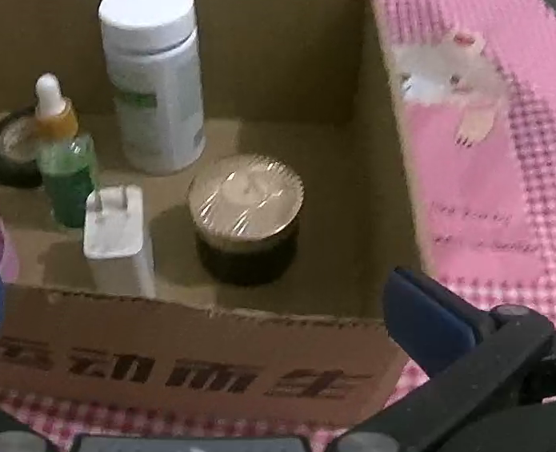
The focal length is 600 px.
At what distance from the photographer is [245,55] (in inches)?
14.43

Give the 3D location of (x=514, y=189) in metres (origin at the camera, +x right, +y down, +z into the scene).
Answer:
(0.155, -0.020, 0.370)

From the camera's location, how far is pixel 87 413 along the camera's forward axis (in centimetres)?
26.7

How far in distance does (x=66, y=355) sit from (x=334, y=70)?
0.242 meters

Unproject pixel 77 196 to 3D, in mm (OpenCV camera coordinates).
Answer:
(-109, -15, 313)

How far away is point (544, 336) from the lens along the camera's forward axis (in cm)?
8.5

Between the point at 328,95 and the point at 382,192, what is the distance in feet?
0.426

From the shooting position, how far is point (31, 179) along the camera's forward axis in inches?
13.94

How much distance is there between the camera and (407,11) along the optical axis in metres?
0.493

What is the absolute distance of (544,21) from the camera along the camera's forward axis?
49.7 centimetres

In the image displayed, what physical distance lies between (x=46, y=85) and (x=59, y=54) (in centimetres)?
11.1

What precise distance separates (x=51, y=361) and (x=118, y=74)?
0.165m

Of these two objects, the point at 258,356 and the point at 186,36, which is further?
the point at 186,36

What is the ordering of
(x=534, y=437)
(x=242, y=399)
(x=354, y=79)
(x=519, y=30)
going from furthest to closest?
(x=519, y=30), (x=354, y=79), (x=242, y=399), (x=534, y=437)

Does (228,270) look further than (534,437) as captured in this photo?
Yes

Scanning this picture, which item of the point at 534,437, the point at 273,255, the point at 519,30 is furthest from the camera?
the point at 519,30

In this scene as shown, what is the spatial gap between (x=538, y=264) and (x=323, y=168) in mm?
147

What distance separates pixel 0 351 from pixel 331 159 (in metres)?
0.236

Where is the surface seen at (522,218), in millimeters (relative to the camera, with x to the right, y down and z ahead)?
(153, -1, 355)

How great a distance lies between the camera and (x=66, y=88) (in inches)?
15.27

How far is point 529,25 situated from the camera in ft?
1.602

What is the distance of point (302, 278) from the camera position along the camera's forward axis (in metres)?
0.327

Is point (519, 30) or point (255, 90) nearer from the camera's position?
point (255, 90)
